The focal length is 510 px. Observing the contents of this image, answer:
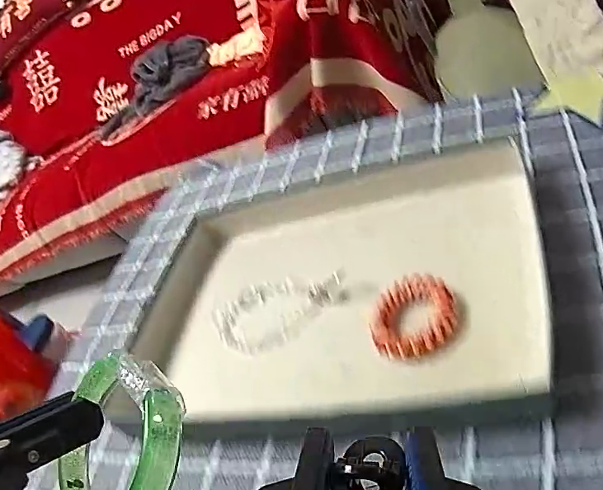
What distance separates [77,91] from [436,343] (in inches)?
79.89

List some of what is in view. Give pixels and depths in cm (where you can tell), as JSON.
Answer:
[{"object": "bangle", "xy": [128, 455]}, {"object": "tray", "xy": [206, 241], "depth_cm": 46.5}]

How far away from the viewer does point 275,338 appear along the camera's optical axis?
1.120ft

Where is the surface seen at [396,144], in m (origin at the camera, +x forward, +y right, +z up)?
(0.465, 0.087, 0.095)

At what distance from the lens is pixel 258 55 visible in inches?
51.90

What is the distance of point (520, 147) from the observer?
32.8 cm

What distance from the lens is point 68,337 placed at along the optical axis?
2.407 feet

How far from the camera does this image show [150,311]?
0.391m

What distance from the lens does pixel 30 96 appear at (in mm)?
2001

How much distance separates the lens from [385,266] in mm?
345

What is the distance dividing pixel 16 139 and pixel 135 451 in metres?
2.301

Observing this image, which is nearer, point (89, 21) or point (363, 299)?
point (363, 299)

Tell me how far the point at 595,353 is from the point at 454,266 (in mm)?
113

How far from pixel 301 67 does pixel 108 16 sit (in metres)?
1.156

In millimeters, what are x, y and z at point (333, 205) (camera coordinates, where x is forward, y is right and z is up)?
(416, 26, 32)

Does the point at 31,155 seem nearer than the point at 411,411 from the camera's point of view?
No

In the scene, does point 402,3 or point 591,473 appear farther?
point 402,3

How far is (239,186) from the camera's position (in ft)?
1.808
